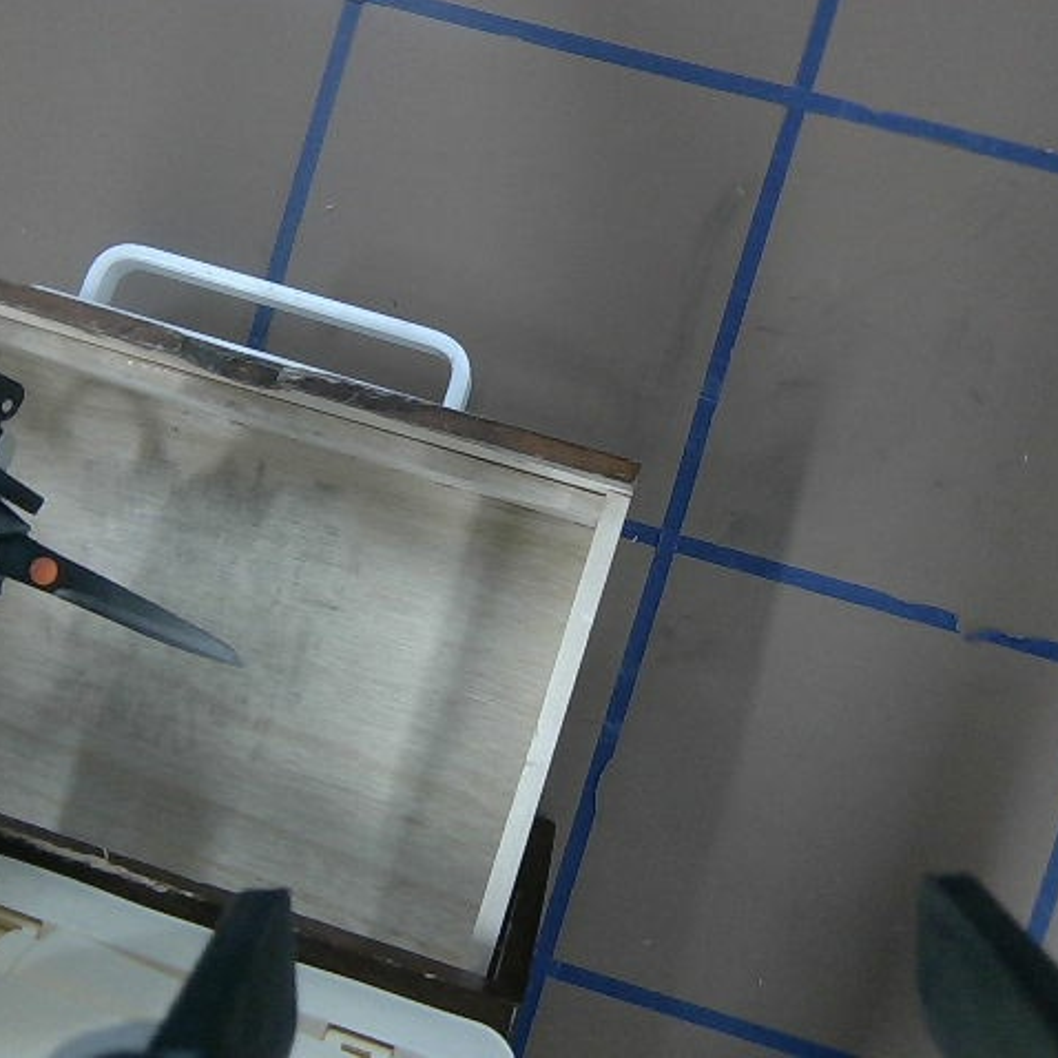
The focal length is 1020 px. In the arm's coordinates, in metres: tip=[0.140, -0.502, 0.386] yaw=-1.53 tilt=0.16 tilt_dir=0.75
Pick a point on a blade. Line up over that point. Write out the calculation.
Blade: at (23, 558)
Spot straight below the gripper: (624, 653)
Error right in the picture ≈ -0.222 m
Error up in the picture ≈ 0.055 m
Picture right, in the arm's axes = (cos(yaw), sin(yaw)) = (cos(-1.53), sin(-1.53)) = (0.041, -0.999)
Picture up, in the arm's axes = (-sin(yaw), cos(yaw)) = (0.999, 0.041)
Move = error right × picture right + error up × picture up = -0.222 × (0.041, -0.999) + 0.055 × (0.999, 0.041) = (0.046, 0.224) m
New position = tip + move = (0.140, -0.502) + (0.046, 0.224) = (0.186, -0.278) m
Length of the move = √(0.046² + 0.224²) = 0.229 m
Already lined up (within 0.02 m)? 0.229 ≥ 0.02, so no
